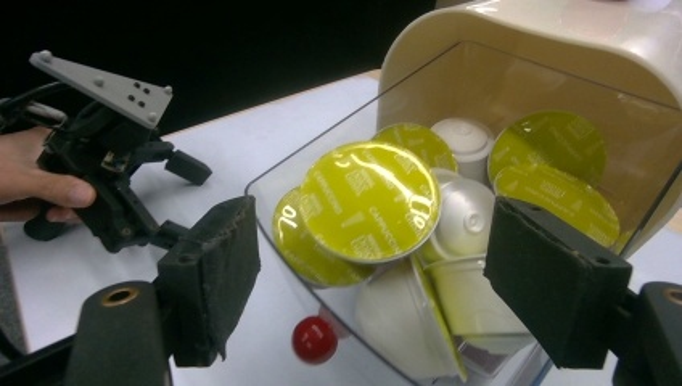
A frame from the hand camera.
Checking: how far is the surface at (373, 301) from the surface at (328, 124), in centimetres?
I'd say 35.2 centimetres.
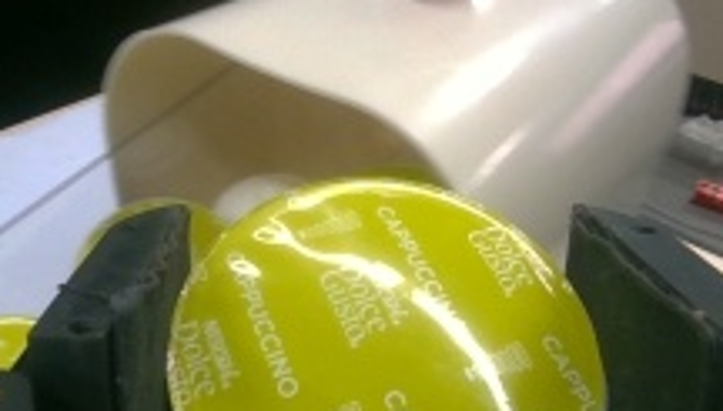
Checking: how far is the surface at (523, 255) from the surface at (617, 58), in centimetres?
I'd say 13.7 centimetres.
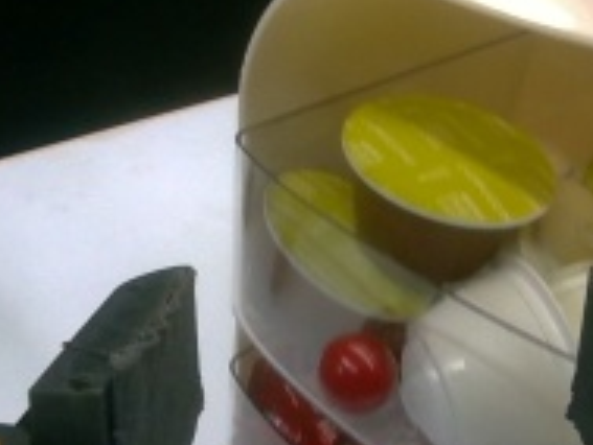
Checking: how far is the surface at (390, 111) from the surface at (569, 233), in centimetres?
I'd say 5.5 centimetres.
